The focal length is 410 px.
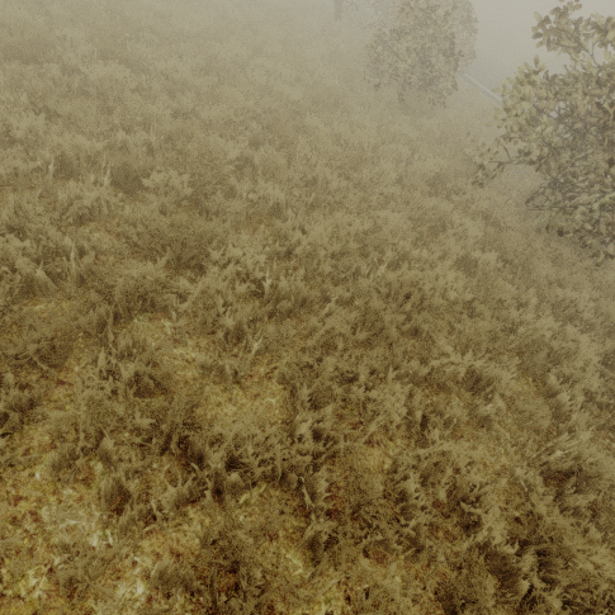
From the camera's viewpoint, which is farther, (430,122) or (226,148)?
(430,122)

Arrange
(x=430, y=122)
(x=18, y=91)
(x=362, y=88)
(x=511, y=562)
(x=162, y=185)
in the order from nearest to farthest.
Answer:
1. (x=511, y=562)
2. (x=162, y=185)
3. (x=18, y=91)
4. (x=430, y=122)
5. (x=362, y=88)

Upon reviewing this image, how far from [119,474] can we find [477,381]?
3298 mm

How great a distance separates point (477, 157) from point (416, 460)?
495 centimetres

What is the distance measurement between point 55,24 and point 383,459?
8.52m

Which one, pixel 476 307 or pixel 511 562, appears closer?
pixel 511 562

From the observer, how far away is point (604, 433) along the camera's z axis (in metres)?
4.45

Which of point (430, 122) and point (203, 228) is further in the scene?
point (430, 122)

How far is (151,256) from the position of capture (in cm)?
424

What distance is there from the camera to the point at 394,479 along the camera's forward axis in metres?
3.39

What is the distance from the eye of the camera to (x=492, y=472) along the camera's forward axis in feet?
12.3

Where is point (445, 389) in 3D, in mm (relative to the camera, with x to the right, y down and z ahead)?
(1438, 834, 4192)

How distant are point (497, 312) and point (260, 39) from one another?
8.40 metres

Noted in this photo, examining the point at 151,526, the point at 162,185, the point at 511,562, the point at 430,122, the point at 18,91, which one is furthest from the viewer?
the point at 430,122

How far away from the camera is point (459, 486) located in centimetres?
316

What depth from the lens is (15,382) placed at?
10.4 feet

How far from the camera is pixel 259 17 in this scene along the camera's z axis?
1104 centimetres

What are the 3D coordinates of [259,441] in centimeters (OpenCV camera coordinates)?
(-33, 94, 302)

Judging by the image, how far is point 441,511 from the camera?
3.37 m

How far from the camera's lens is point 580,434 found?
13.0ft

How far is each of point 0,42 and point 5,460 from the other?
588 cm

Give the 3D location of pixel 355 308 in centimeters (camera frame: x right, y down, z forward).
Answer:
(53, 0, 432)

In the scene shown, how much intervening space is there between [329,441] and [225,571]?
1.12 metres
